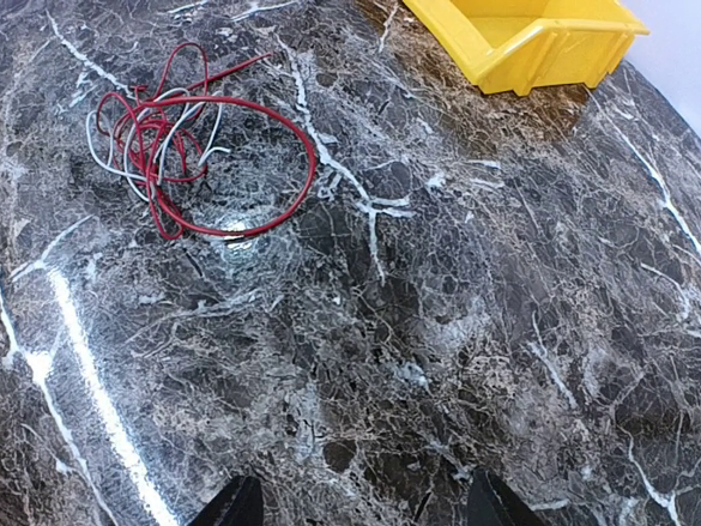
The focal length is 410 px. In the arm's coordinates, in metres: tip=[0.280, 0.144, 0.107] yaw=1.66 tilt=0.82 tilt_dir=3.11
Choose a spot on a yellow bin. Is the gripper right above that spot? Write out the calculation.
Yellow bin: at (509, 44)
Spot straight below the gripper: (340, 469)
Error right in the picture ≈ 0.102 m
Error up in the picture ≈ 0.247 m
Picture right, in the arm's axes = (cos(yaw), sin(yaw)) = (cos(1.66), sin(1.66)) = (-0.089, 0.996)
Picture up, in the arm's axes = (-sin(yaw), cos(yaw)) = (-0.996, -0.089)
Move = error right × picture right + error up × picture up = 0.102 × (-0.089, 0.996) + 0.247 × (-0.996, -0.089) = (-0.255, 0.080) m
Goal = tip + move = (0.280, 0.144) + (-0.255, 0.080) = (0.025, 0.224) m
Length of the move = √((-0.255)² + 0.080²) = 0.267 m
Lined up (within 0.02 m)? 0.267 ≥ 0.02, so no
